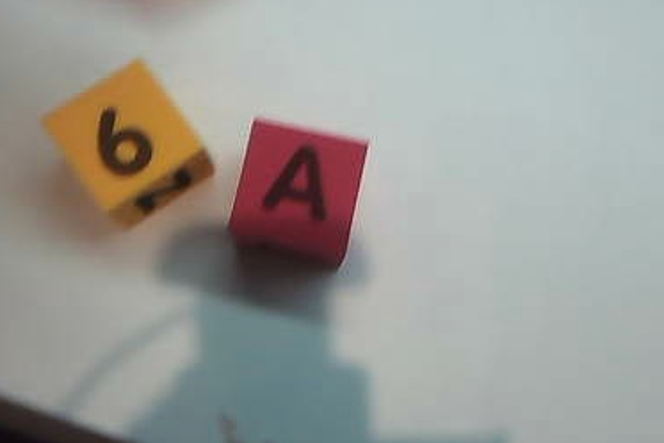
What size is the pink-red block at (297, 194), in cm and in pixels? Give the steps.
Actual span ≈ 5.1 cm
Opposite edges: (285, 248), (312, 132)
Span in the image = √((312 − 285)² + (248 − 132)²) = 119 px
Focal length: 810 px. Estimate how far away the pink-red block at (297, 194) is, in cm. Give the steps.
Distance = focal length × actual span / span in the image = 810 × 5.1 / 119 = 34.7 cm
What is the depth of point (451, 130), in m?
0.402
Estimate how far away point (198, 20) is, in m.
0.409
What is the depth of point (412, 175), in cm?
39.5
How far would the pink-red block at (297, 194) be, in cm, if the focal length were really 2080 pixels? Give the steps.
Distance = focal length × actual span / span in the image = 2080 × 5.1 / 119 = 89.1 cm
